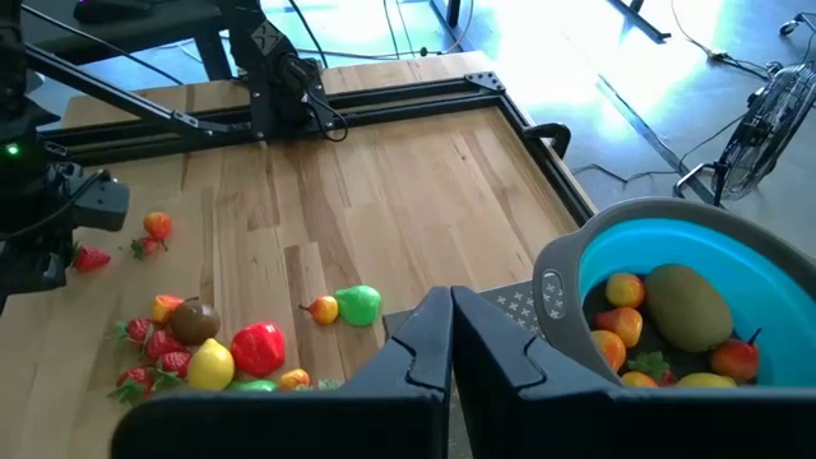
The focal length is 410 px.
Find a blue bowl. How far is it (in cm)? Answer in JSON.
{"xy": [650, 233], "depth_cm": 34.0}
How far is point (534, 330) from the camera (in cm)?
34.4
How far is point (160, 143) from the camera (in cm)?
62.7
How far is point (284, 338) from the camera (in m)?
0.47
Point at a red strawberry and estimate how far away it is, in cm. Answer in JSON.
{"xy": [134, 383], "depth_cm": 40.4}
